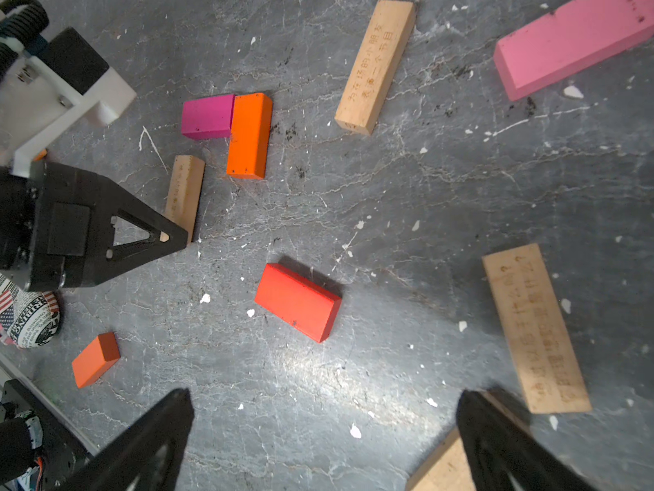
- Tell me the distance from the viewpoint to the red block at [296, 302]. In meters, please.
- 0.192 meters
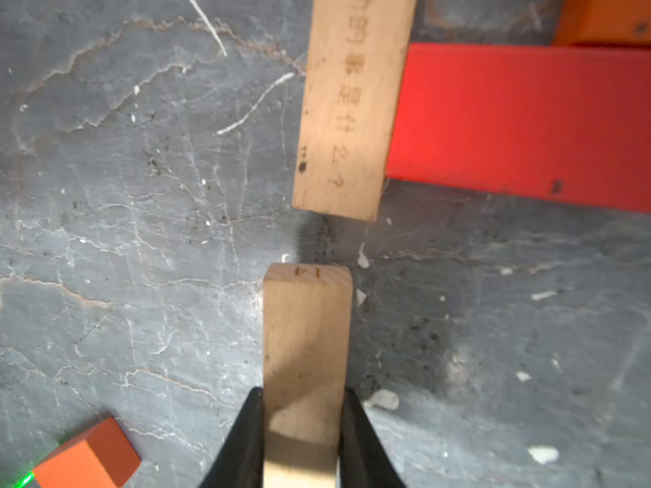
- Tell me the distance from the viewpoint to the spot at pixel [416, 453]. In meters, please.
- 0.109 meters
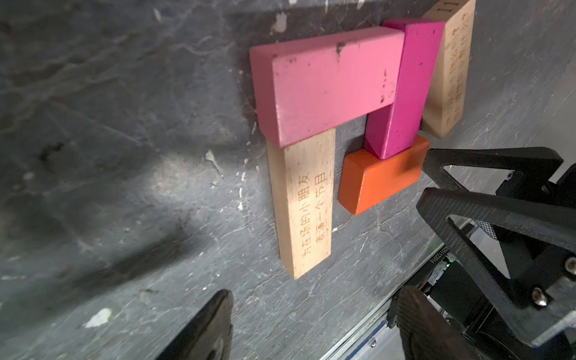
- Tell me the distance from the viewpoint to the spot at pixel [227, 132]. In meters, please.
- 0.091 meters
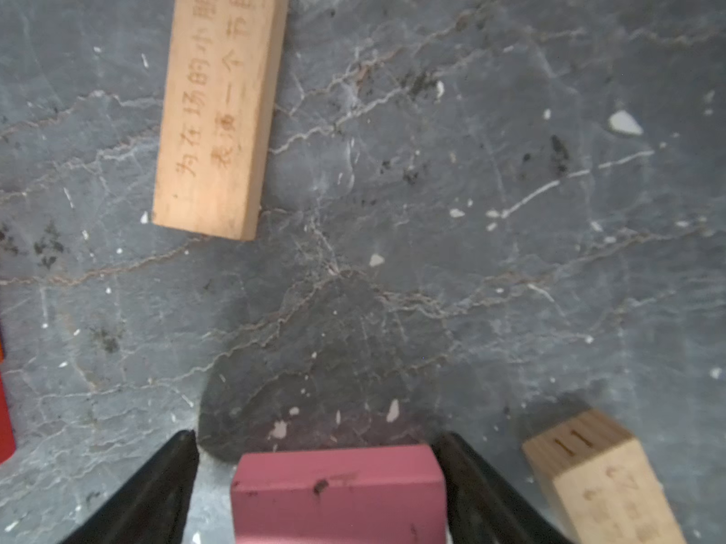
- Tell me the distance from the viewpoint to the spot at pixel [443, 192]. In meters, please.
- 0.092 meters
